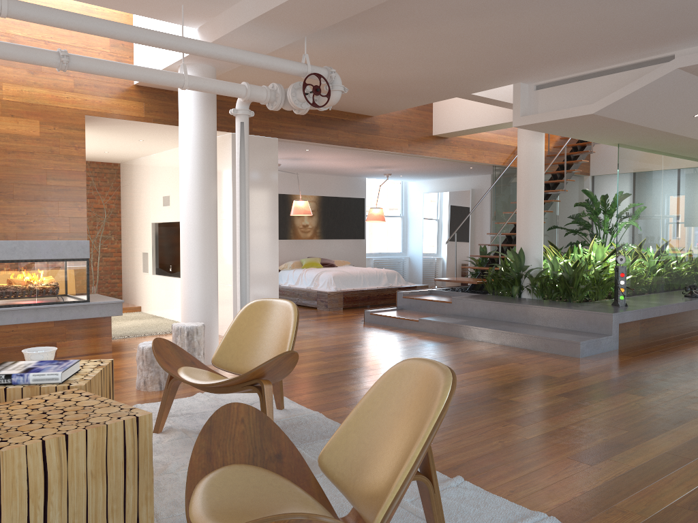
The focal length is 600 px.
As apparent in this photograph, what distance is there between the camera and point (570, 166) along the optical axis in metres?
9.86

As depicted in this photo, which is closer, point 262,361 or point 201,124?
point 262,361

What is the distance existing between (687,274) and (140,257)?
7921 millimetres

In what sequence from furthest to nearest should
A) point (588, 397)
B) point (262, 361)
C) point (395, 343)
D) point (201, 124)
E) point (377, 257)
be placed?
point (377, 257)
point (395, 343)
point (201, 124)
point (588, 397)
point (262, 361)

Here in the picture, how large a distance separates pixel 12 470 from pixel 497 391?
3397 millimetres

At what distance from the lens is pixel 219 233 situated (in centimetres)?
691

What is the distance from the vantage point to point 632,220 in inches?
299

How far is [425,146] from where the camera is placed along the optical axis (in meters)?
8.54

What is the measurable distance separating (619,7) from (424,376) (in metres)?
3.47

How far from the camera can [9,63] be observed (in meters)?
5.24

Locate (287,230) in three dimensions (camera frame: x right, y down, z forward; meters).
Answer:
(-1.16, -0.58, 11.37)

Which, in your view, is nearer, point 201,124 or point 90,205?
point 201,124

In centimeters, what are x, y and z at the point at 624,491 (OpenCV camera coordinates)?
(123, 103, 269)

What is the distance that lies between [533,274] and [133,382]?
4.90m

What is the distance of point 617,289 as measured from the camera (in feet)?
21.7

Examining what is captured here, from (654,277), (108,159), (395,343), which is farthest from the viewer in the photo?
(108,159)

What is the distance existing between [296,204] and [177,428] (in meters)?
6.17

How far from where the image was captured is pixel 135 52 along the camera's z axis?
5867 millimetres

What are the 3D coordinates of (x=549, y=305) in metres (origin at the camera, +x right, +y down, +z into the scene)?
(2.22, 0.49, 6.70)

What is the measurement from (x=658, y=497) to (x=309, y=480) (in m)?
1.62

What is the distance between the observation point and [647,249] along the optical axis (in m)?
7.89

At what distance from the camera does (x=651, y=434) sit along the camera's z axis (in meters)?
3.47

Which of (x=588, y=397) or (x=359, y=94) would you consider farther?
(x=359, y=94)
